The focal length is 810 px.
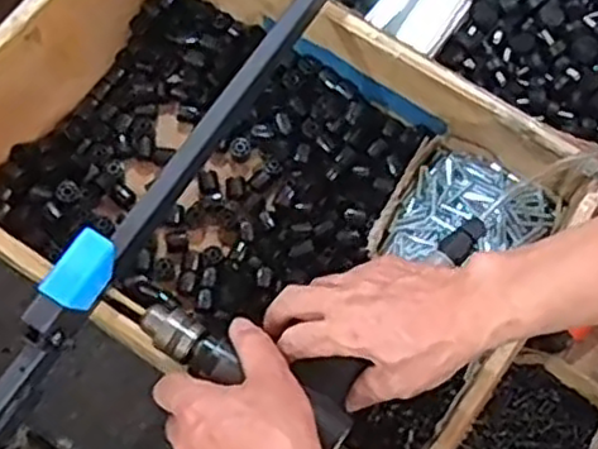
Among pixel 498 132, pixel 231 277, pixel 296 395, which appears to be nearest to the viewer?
pixel 296 395

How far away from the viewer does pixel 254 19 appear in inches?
33.72

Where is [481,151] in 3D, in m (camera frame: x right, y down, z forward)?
(0.181, -0.072, 0.779)

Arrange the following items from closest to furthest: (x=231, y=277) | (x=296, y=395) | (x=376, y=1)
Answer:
(x=296, y=395), (x=231, y=277), (x=376, y=1)

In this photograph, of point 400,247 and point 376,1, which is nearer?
point 400,247

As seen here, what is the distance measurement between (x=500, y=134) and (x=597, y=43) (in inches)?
8.34

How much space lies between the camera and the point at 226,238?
2.806 ft

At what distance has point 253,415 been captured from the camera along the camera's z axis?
20.66 inches

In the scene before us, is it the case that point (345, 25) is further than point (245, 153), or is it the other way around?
point (245, 153)

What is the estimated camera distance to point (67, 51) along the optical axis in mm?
820

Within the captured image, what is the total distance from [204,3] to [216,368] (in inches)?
18.08

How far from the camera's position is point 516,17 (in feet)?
2.816

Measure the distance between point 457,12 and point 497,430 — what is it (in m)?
0.431

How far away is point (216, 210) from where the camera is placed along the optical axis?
854 mm

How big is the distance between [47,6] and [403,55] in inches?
12.91

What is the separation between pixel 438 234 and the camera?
775 mm

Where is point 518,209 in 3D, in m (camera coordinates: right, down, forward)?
(0.211, -0.014, 0.750)

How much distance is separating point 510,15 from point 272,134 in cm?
29.1

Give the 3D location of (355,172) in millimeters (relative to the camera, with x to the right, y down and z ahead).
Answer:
(61, -53, 824)

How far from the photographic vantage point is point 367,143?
0.836m

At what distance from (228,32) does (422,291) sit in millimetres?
448

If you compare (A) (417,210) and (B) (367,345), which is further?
(A) (417,210)

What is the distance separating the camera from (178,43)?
0.893 metres
